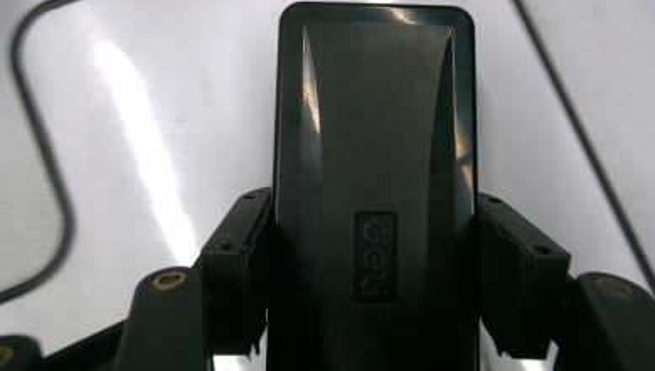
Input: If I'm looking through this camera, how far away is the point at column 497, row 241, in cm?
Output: 6.9
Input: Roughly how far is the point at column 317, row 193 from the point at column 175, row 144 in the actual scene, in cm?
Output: 6.2
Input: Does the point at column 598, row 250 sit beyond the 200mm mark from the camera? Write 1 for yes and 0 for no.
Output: 0
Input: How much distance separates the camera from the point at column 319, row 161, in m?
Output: 0.078
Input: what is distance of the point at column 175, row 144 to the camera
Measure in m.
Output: 0.116
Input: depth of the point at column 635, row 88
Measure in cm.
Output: 12.6
